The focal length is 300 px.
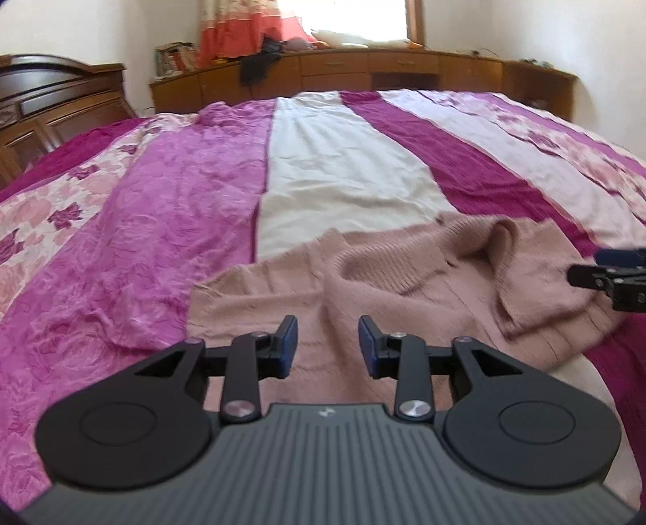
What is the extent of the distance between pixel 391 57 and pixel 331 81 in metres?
0.529

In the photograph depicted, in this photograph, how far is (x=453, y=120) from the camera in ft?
2.580

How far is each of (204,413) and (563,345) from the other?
0.909 feet

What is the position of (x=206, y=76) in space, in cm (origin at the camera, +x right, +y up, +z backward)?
(-89.9, 128.6, -182.9)

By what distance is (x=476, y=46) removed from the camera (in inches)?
86.92

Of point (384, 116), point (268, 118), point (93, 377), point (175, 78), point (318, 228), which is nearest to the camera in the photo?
point (93, 377)

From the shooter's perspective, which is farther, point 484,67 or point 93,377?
point 484,67

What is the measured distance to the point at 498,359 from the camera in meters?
0.077

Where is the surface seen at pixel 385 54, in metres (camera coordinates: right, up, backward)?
(0.445, 1.509, -1.934)

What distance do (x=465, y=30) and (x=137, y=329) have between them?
10.796 ft

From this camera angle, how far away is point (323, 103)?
1105mm

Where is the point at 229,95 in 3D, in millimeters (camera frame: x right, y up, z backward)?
(-722, 1140, -1926)

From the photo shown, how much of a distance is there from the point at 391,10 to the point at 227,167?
2.682 metres

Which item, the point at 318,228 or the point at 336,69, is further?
the point at 336,69

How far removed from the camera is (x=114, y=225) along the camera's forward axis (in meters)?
0.394

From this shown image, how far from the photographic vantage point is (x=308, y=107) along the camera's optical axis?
107.9 centimetres

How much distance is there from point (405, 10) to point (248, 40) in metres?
1.532

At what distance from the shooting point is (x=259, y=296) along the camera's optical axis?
0.923ft

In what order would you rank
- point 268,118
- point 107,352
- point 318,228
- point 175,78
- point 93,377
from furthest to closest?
point 175,78, point 268,118, point 318,228, point 107,352, point 93,377

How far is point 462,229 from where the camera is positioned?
0.920 feet

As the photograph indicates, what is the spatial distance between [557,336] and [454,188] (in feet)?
0.977

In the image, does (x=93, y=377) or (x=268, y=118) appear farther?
(x=268, y=118)

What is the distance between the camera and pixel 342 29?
6.850 ft
